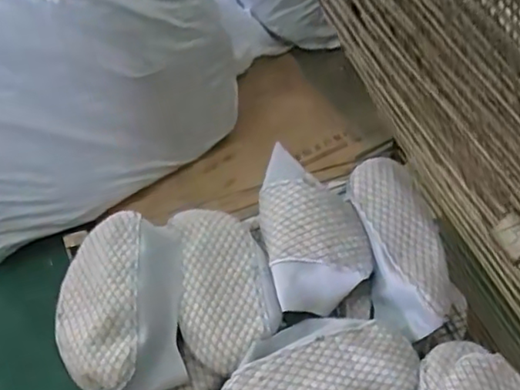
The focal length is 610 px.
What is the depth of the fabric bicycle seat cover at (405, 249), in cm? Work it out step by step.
Edges: (381, 156), (422, 340)
Physical span parallel to the image plane ≈ 32.8 cm
Span in pixels = √((422 - 381)² + (340 - 156)²) = 189 px
Depth = focal length · physical span / span in pixels = 610 · 32.8 / 189 = 105.9 cm
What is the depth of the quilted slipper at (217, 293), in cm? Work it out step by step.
Edges: (181, 212), (229, 376)
Physical span parallel to the image plane ≈ 28.2 cm
Span in pixels = √((229 - 181)² + (376 - 212)²) = 171 px
Depth = focal length · physical span / span in pixels = 610 · 28.2 / 171 = 100.6 cm
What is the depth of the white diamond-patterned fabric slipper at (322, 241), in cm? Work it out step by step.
Edges: (277, 143), (323, 317)
Physical span parallel to the image plane ≈ 30.6 cm
Span in pixels = √((323 - 277)² + (317 - 143)²) = 180 px
Depth = focal length · physical span / span in pixels = 610 · 30.6 / 180 = 103.7 cm
